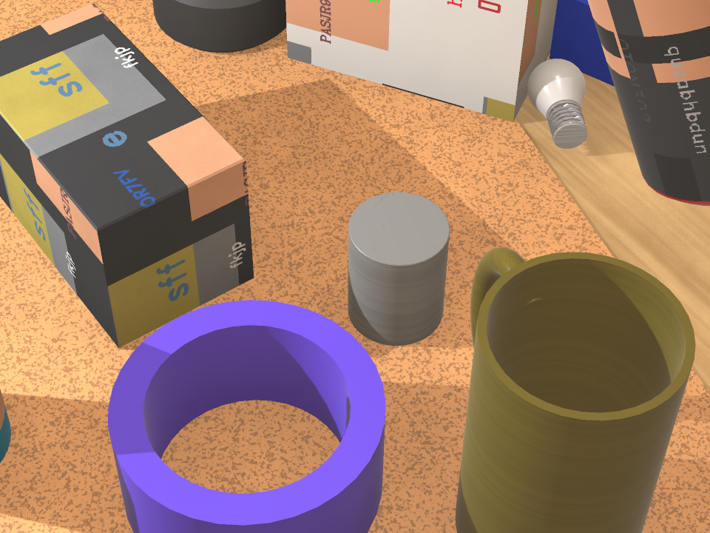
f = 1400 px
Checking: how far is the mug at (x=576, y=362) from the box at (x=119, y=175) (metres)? about 0.194m
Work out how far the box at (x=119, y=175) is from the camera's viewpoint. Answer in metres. about 0.558m
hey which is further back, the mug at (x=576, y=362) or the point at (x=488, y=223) the point at (x=488, y=223)
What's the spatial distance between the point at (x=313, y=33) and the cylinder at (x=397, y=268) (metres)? about 0.188m
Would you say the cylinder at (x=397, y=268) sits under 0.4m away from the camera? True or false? false
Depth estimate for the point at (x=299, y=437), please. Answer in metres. about 0.563m
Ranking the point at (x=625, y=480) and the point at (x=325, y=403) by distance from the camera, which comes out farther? the point at (x=325, y=403)
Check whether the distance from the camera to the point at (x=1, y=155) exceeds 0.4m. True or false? true
